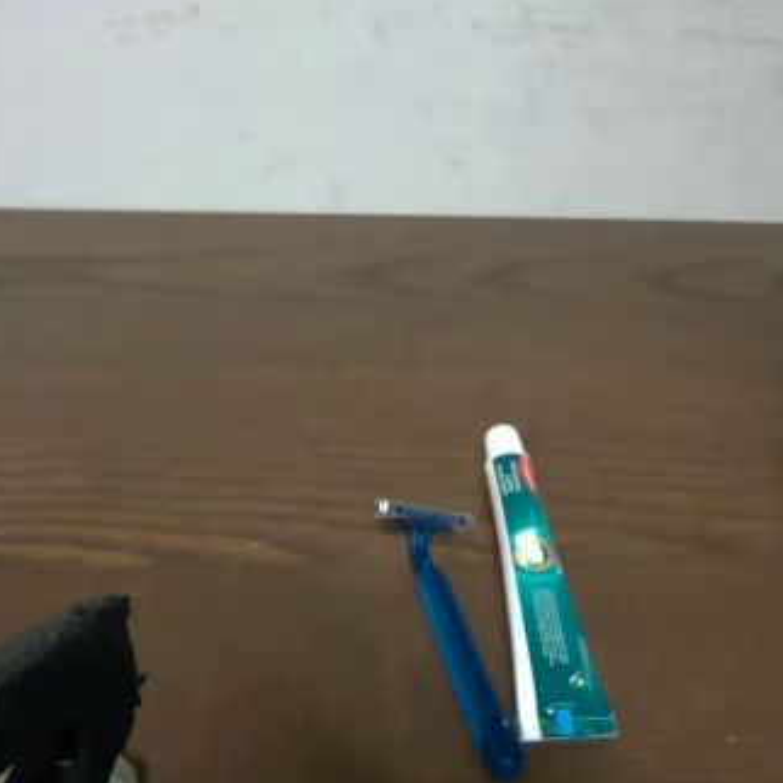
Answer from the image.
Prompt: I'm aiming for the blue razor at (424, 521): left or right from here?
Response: Left

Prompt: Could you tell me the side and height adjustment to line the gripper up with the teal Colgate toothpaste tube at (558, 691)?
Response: Right 0.021 meters, down 0.147 meters

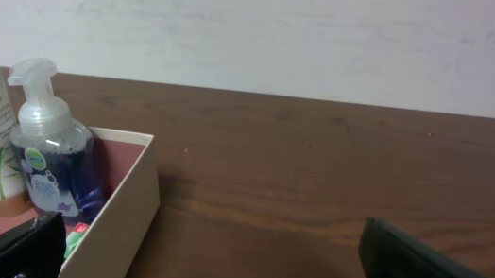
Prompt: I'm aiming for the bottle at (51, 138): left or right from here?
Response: Left

